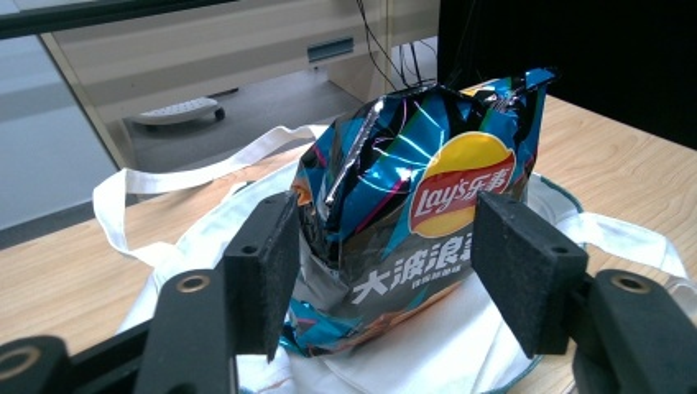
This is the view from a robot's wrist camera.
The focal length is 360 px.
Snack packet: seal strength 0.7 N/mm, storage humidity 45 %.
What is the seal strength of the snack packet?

The snack packet's seal strength is 0.7 N/mm.

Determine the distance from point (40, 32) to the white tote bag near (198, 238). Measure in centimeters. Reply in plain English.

It comes to 82.7 centimetres.

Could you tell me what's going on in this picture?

A dark two-fingered gripper reaches toward a shiny blue and black Lay's packet resting on white fabric with straps. They sit on a light wood table, with a partition, some hanging cables and part of a chair base behind.

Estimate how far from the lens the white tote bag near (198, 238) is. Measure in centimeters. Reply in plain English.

Somewhere near 27.9 centimetres.

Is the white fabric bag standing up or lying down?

It is lying down, spread across the tabletop.

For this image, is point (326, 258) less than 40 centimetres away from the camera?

Yes.

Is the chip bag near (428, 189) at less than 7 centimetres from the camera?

No.

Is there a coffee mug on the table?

No, there isn't one.

